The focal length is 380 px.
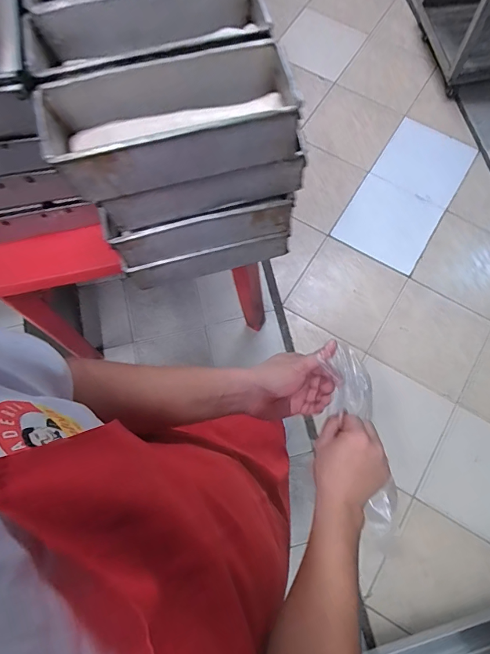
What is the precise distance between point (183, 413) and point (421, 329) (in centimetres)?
141.6

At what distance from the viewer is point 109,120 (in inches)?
24.44

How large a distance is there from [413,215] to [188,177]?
4.891 ft

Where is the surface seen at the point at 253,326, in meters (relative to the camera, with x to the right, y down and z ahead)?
(0.045, 0.004, 1.628)

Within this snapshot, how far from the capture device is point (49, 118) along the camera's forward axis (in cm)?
61.8

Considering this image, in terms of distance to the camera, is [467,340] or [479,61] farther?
[479,61]

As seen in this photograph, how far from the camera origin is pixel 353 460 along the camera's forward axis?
43.9cm

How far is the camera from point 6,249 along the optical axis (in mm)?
990

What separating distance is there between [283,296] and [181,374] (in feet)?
4.13

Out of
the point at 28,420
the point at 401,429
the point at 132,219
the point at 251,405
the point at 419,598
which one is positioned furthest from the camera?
the point at 401,429

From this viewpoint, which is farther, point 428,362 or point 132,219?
point 428,362

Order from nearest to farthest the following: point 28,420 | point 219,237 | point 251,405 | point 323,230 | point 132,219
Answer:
point 28,420, point 251,405, point 132,219, point 219,237, point 323,230

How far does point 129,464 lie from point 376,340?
4.801ft

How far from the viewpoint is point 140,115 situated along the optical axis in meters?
0.62

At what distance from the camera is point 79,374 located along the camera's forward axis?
1.410ft

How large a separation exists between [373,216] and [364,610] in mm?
1619

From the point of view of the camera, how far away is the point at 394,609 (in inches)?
47.86

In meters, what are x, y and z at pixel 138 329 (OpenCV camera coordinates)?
(-0.446, 0.021, 1.696)

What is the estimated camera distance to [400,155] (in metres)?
1.91

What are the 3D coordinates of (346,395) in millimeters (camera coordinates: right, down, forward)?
(146, 99, 529)

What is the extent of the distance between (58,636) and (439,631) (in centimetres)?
136.4

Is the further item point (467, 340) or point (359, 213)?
point (359, 213)

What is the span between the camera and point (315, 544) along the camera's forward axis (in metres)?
0.40
